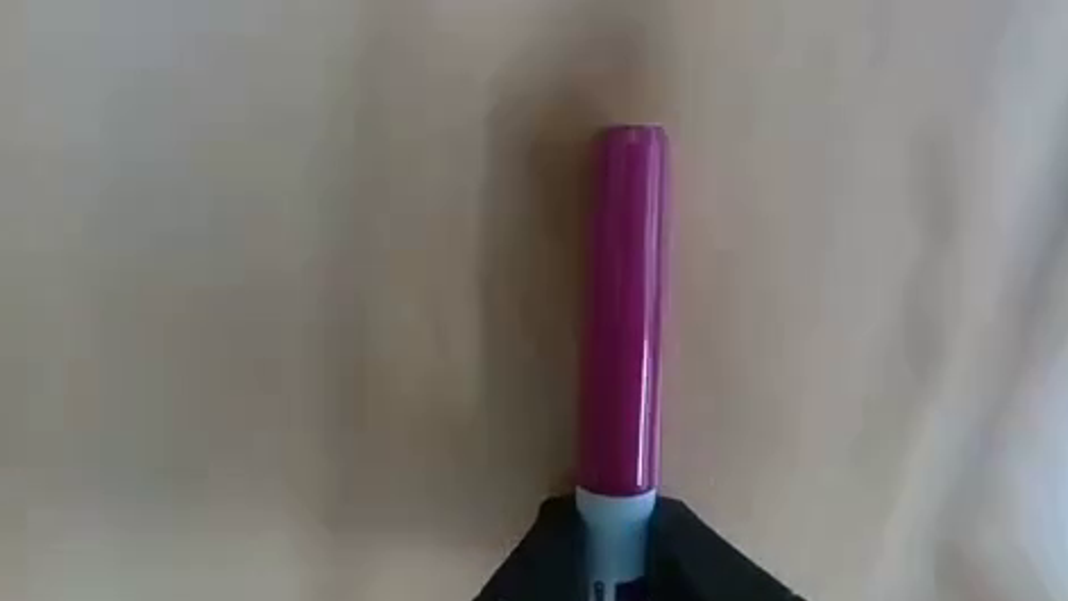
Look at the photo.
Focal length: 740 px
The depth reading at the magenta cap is 91 millimetres.
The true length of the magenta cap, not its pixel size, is 45 millimetres.
